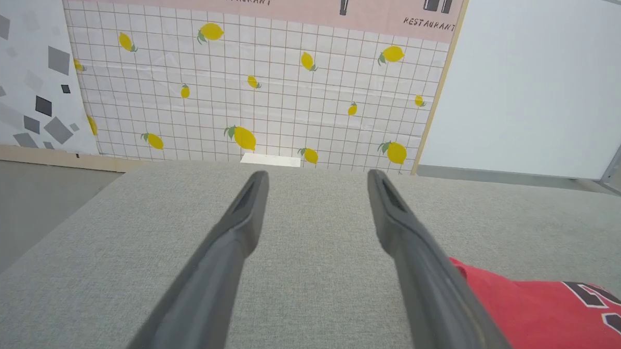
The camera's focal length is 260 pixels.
From this vantage point, how far off is point (373, 110)? -> 91.5 centimetres
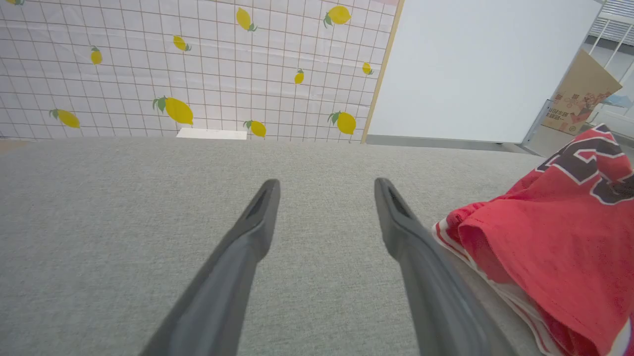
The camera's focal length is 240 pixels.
From this vantage point, how far off is point (89, 108)? -> 74.5 centimetres
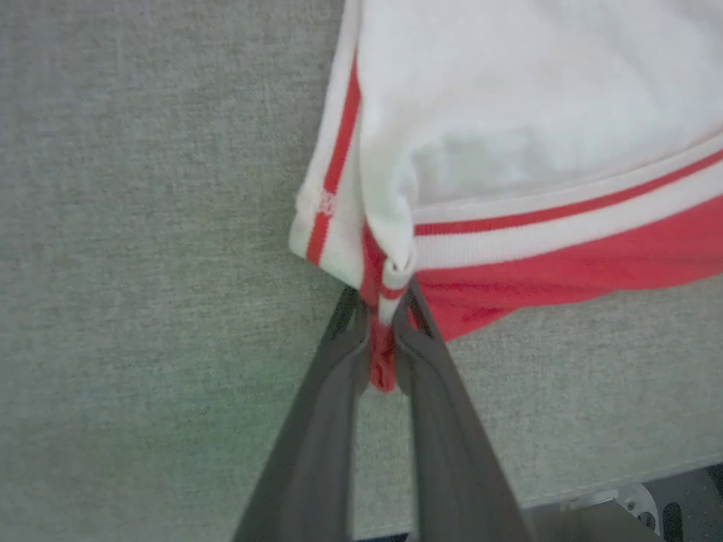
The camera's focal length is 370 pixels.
From this vantage point, how far off is point (547, 361)? -> 11.0 centimetres
